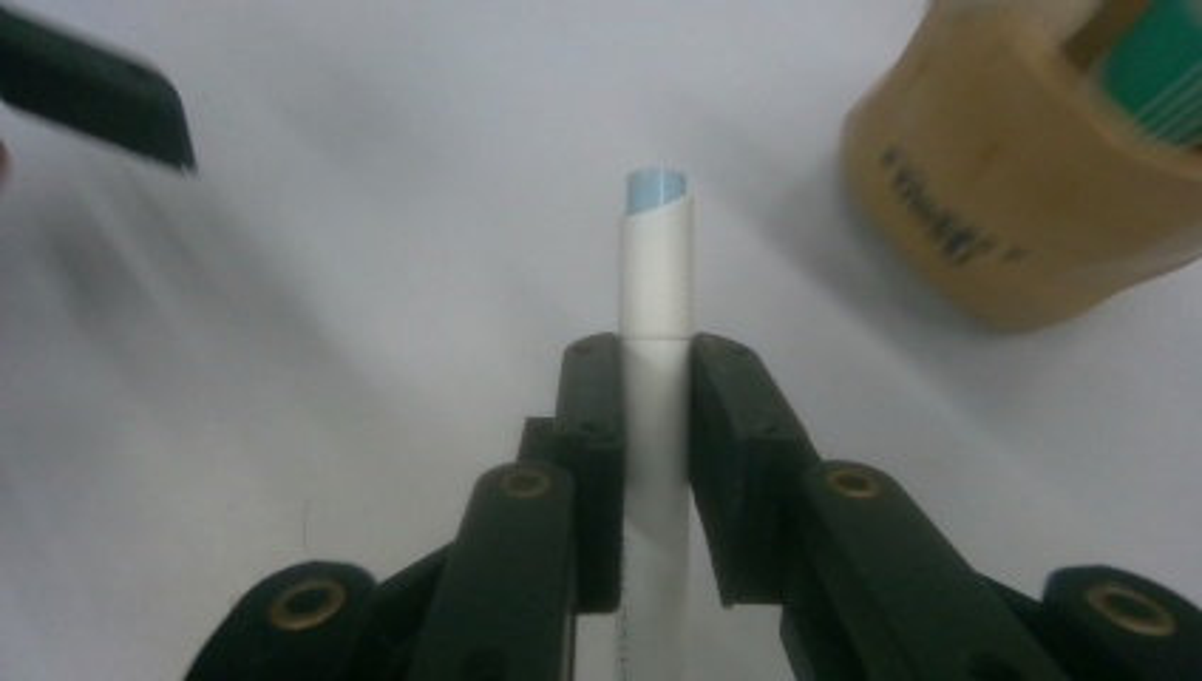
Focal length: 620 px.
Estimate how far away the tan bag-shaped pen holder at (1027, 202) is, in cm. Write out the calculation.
Physical size: about 6.7 cm
Edge pixels: (893, 67), (1138, 283)
Size in pixels = sqrt((1138 - 893)^2 + (283 - 67)^2) = 327 px
Depth = focal length * physical size / size in pixels = 620 * 6.7 / 327 = 12.7 cm
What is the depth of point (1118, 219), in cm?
10.9
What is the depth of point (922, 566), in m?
0.056
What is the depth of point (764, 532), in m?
0.073
